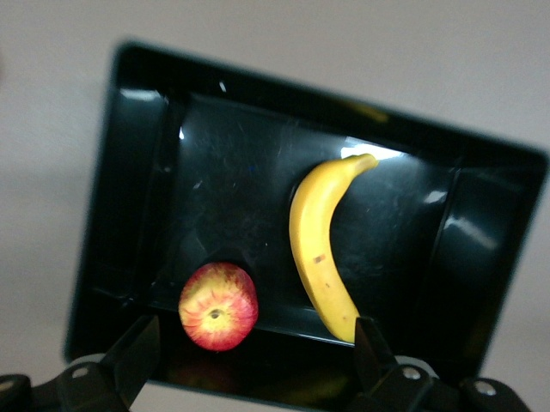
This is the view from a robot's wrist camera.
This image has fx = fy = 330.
To avoid crossing, the arm entering from the image's left edge should take which object, the banana or the apple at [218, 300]? the apple
Starting above the apple, does the gripper need to move right in the image to reach the banana? yes
Tearing strips off a print of this image starting at its top, which of the apple or the banana is torn away first? the banana
Rotating the picture 90 degrees counterclockwise, which would sit farther right, the banana or the apple? the apple
